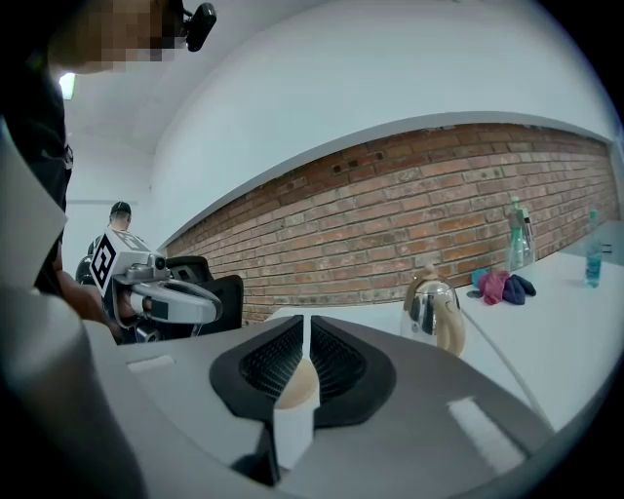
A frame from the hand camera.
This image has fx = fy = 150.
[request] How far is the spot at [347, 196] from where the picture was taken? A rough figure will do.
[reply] 63 cm
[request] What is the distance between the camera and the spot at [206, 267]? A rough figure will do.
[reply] 55 cm
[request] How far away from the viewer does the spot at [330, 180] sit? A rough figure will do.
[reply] 65 cm
